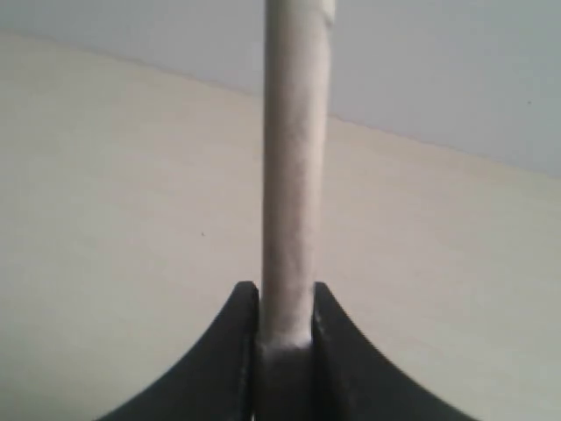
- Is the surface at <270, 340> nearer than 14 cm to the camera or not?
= Yes
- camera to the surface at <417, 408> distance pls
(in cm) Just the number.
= 6.4
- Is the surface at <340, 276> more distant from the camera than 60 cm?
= No
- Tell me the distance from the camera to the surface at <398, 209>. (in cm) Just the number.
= 42.9
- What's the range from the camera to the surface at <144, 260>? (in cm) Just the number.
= 33.4
